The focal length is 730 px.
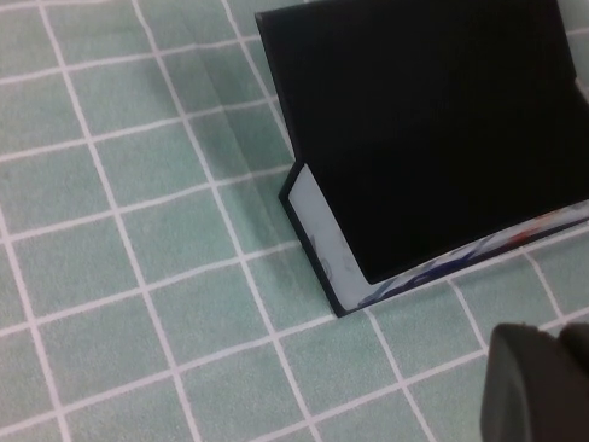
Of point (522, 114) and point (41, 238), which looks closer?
point (41, 238)

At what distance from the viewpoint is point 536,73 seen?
378 mm

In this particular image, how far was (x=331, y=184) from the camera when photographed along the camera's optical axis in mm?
326

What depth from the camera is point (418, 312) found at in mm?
349

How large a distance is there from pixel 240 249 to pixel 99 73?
114mm

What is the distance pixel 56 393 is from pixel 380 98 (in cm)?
19.1

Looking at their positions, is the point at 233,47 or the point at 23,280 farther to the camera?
the point at 233,47

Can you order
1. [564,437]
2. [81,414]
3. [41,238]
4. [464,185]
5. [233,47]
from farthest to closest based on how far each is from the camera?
1. [233,47]
2. [464,185]
3. [41,238]
4. [81,414]
5. [564,437]

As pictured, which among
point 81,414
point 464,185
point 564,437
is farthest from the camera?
point 464,185

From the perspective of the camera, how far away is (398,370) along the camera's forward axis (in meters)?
0.333

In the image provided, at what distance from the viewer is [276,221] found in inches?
13.79

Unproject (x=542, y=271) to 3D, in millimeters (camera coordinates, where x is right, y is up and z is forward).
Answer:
(126, -26, 378)

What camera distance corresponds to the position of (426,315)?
0.349 m

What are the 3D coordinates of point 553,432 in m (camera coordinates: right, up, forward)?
(0.028, -0.023, 0.081)

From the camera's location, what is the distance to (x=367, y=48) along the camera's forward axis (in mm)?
341

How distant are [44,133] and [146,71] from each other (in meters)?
0.062

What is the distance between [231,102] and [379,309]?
0.129m

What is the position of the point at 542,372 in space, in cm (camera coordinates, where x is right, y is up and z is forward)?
(3.2, -1.9, 9.5)

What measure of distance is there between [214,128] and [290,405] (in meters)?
0.141

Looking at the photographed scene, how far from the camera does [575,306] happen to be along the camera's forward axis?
0.374 m

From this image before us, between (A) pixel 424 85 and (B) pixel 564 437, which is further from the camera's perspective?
(A) pixel 424 85

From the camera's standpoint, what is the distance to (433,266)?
0.334 meters

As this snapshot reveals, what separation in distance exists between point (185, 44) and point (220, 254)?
12.0cm
